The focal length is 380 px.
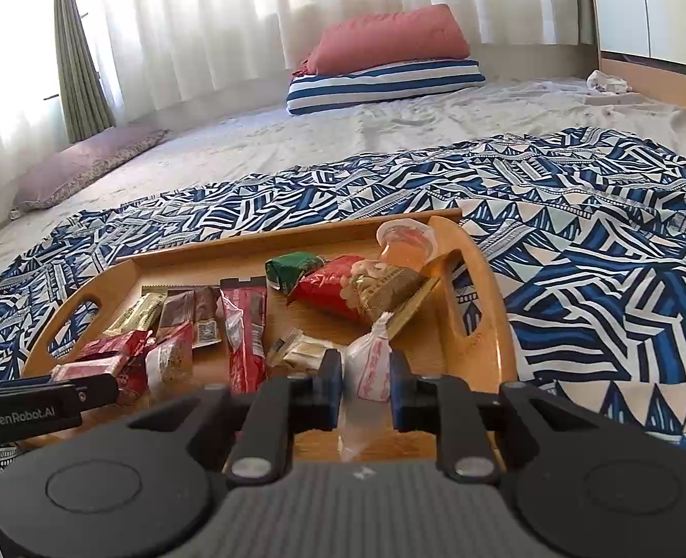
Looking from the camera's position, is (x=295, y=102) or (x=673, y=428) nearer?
(x=673, y=428)

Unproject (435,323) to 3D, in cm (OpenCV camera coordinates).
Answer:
(5.9, 2.9, 24.0)

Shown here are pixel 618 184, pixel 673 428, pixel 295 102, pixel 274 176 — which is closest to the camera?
pixel 673 428

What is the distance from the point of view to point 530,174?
0.438 m

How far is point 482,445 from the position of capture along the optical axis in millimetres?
62

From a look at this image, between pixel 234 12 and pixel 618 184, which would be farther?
pixel 234 12

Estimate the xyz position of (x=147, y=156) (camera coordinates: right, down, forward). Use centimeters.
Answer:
(-72.0, -43.6, 121.5)

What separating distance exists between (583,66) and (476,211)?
1516mm

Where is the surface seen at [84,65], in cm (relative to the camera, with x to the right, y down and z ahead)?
(-117.7, -92.9, 121.8)

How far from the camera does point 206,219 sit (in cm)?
48.8

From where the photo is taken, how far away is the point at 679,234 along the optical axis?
0.862ft

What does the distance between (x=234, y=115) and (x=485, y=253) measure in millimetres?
1465

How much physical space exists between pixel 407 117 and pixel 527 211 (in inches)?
22.22

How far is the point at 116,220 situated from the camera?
1.931 feet

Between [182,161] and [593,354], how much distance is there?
3.278 ft

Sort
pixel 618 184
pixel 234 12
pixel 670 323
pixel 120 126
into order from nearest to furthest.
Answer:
pixel 670 323 → pixel 618 184 → pixel 234 12 → pixel 120 126

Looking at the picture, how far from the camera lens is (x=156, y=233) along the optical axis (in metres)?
0.494

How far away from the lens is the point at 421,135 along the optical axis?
659 mm

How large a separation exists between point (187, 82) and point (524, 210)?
1.581 m

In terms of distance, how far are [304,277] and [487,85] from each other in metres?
1.145

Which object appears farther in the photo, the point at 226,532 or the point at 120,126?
the point at 120,126

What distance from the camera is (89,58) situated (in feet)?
4.028

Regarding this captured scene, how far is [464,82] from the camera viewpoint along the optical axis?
1.058m
